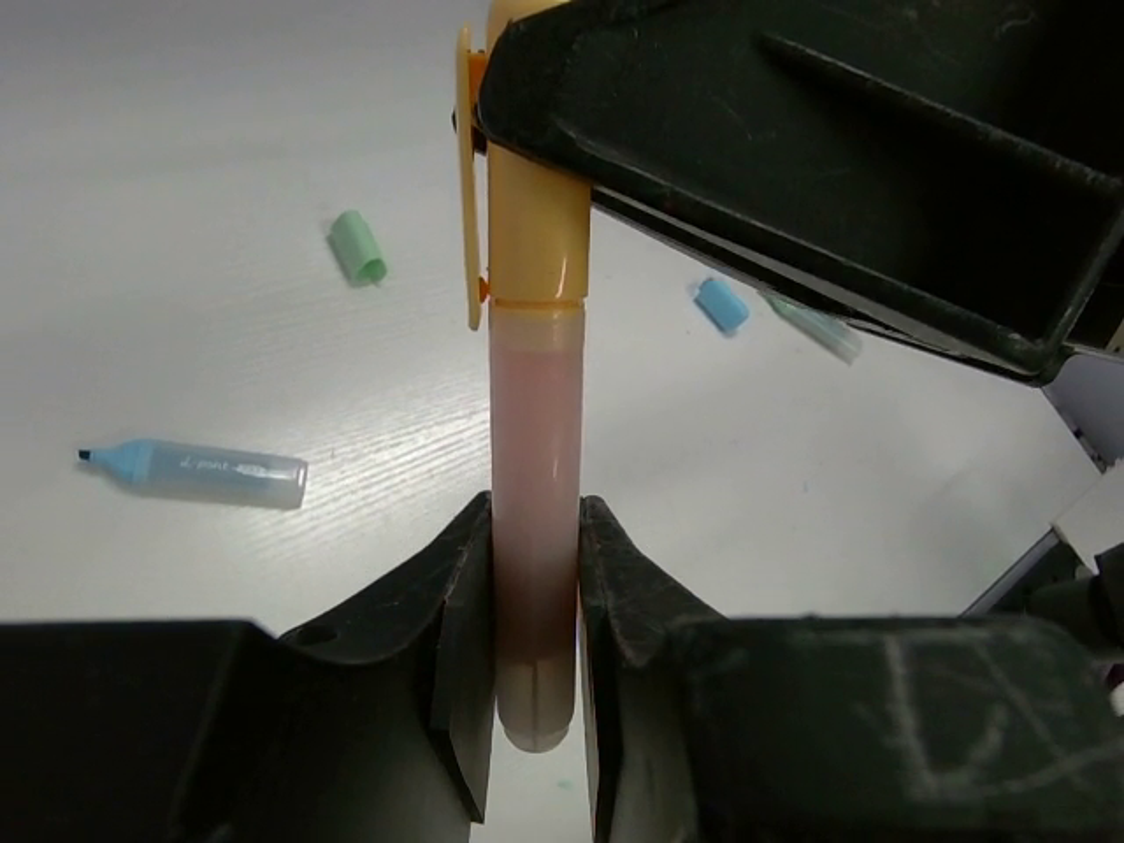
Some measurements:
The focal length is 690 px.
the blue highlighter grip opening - 2.7 cm
